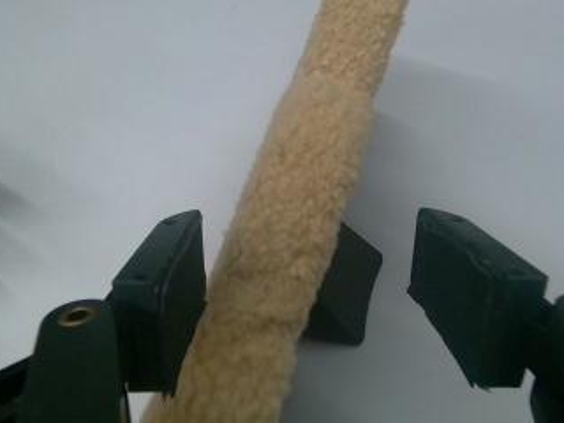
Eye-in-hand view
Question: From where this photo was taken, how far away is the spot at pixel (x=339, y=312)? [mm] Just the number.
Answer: 188

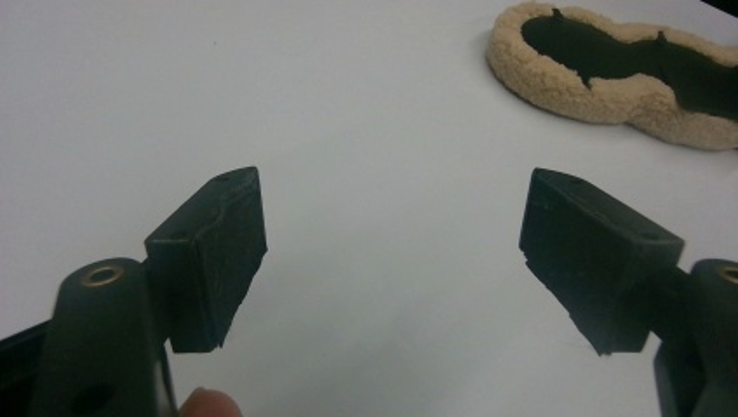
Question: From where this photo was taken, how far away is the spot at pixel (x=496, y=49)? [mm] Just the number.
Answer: 290

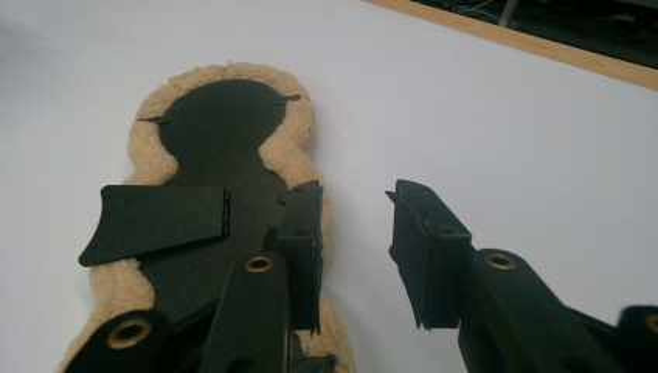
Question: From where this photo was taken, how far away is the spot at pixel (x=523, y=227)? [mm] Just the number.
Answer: 219

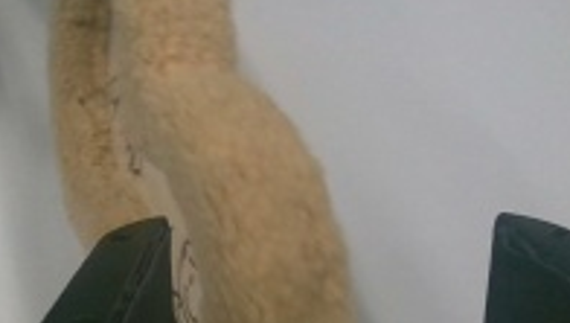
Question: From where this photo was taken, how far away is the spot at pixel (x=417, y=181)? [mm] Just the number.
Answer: 303

